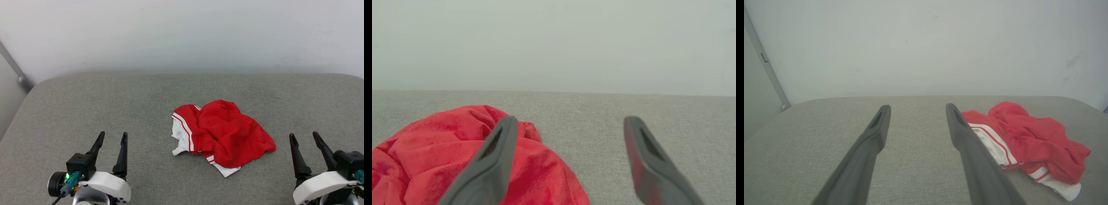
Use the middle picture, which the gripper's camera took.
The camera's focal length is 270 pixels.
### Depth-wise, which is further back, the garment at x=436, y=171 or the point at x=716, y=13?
The point at x=716, y=13.

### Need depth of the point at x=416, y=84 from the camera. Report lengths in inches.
29.2 inches.

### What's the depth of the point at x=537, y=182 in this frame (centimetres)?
27.2 centimetres.

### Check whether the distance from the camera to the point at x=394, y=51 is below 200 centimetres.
Yes.

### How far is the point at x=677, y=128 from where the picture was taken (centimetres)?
36.8 centimetres.

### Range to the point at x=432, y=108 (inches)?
18.4 inches.

